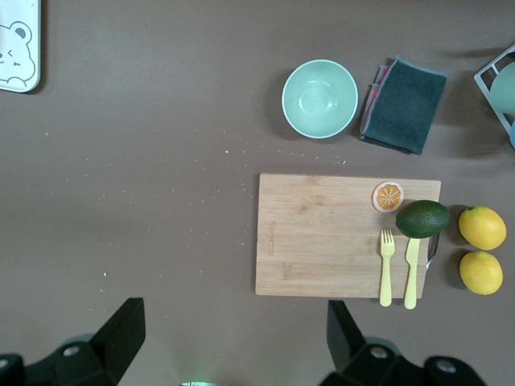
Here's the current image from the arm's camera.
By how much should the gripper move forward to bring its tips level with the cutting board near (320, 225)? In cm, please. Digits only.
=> 40.5
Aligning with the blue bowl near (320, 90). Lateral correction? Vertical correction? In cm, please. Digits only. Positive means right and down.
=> +11.7, -19.1
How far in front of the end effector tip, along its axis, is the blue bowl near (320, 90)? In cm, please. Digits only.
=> 37.9
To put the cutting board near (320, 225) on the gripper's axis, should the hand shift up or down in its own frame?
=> down
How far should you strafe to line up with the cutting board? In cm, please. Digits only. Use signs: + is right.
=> +12.7
